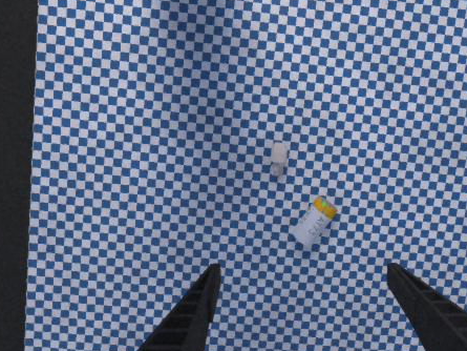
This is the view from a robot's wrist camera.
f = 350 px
Question: Do you need to move left to be aligned with the battery? Write 1 for yes and 0 for no.
Answer: 0

Question: Find the offset of the plug from the fingertip point, expressed in the gripper frame. (in millimetres) Leave out the unit. Count right and down and forward as positive.
Answer: [-2, -5, +223]

Question: Which side would I find point (209,170) on relative to my fingers, left or right?
Answer: left

Question: I'm aiming for point (41,253): left or right from here?
Answer: left

Question: Range to the battery (millimetres)? Leave out the unit.
Answer: 374

Question: Along the viewing direction, how far away is point (209,170) (millimetres)? Leave out the unit.
Answer: 389

